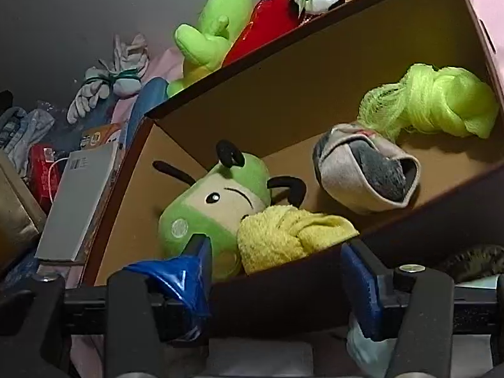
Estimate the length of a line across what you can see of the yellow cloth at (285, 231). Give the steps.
Real size ≈ 8.0 cm
Edge pixels: (237, 248), (336, 215)
Size in pixels = sqrt((336 - 237)^2 + (248 - 215)^2) = 104 px
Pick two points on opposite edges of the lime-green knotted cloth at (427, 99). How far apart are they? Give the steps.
Real size ≈ 5.6 cm
Edge pixels: (426, 63), (429, 135)
Size in pixels = sqrt((429 - 426)^2 + (135 - 63)^2) = 72 px
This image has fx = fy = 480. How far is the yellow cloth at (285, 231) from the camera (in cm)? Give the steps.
Depth = focal length * real size / size in pixels = 480 * 8.0 / 104 = 36.9 cm
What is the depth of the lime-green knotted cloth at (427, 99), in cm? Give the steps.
Depth = focal length * real size / size in pixels = 480 * 5.6 / 72 = 37.3 cm
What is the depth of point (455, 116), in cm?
33.5
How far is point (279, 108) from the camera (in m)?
0.447
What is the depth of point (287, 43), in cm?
39.9
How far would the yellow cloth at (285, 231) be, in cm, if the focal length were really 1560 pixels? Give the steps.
Depth = focal length * real size / size in pixels = 1560 * 8.0 / 104 = 120.0 cm
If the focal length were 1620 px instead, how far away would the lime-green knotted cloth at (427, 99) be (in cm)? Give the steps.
Depth = focal length * real size / size in pixels = 1620 * 5.6 / 72 = 126.0 cm
